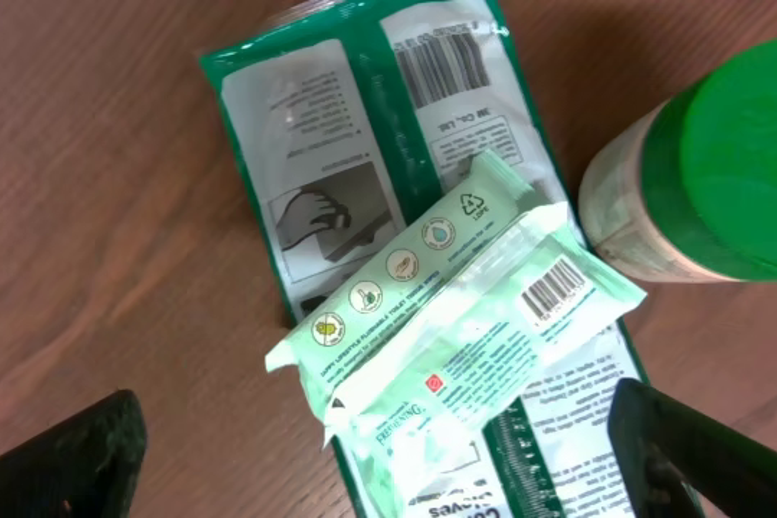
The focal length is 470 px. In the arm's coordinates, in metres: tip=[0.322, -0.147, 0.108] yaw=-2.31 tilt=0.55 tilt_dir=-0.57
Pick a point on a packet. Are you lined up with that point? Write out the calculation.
Packet: pixel (369, 308)
Spot straight below the gripper: (390, 373)
Error right in the picture ~ -0.008 m
Error up in the picture ~ 0.025 m
Picture right, in the arm's axes = (cos(yaw), sin(yaw)) = (cos(-2.31), sin(-2.31)) = (-0.674, -0.739)
Picture up, in the arm's axes = (-sin(yaw), cos(yaw)) = (0.739, -0.674)
Move = error right * picture right + error up * picture up = -0.008 * (-0.674, -0.739) + 0.025 * (0.739, -0.674) = (0.024, -0.011) m
New position = tip + move = (0.322, -0.147) + (0.024, -0.011) = (0.346, -0.158) m
Distance to move = sqrt(0.024**2 + (-0.011)**2) = 0.026 m
Lined up (within 0.02 m)? 0.026 >= 0.02, so no
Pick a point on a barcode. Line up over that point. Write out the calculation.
Barcode: pixel (443, 71)
Spot straight below the gripper: (390, 373)
Error right in the picture ~ 0.023 m
Error up in the picture ~ 0.131 m
Picture right, in the arm's axes = (cos(yaw), sin(yaw)) = (cos(-2.31), sin(-2.31)) = (-0.674, -0.739)
Picture up, in the arm's axes = (-sin(yaw), cos(yaw)) = (0.739, -0.674)
Move = error right * picture right + error up * picture up = 0.023 * (-0.674, -0.739) + 0.131 * (0.739, -0.674) = (0.081, -0.105) m
New position = tip + move = (0.322, -0.147) + (0.081, -0.105) = (0.403, -0.252) m
Distance to move = sqrt(0.081**2 + (-0.105)**2) = 0.133 m
Already lined up (within 0.02 m)? 0.133 >= 0.02, so no
